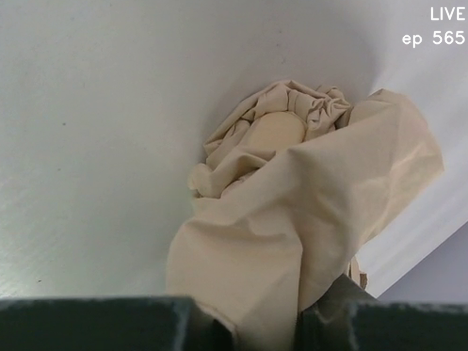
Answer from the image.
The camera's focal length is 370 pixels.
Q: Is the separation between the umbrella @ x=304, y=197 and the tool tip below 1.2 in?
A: nope
